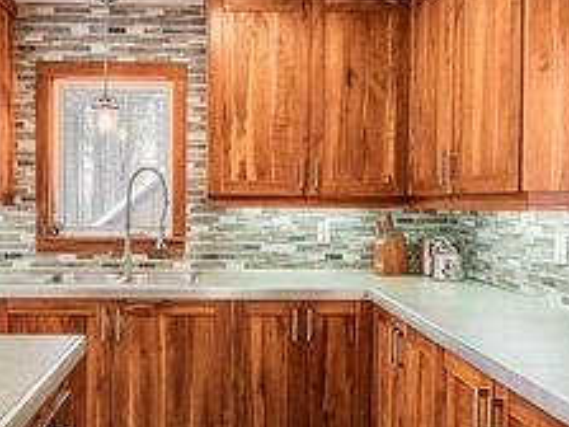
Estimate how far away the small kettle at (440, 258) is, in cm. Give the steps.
Edge pixels: (443, 236), (443, 281)
Actual span ≈ 23.8 cm
Span in the image = 281 - 236 = 45 px
Focal length ≈ 710 px
Distance = focal length * actual span / span in the image = 710 * 23.8 / 45 = 375.5 cm
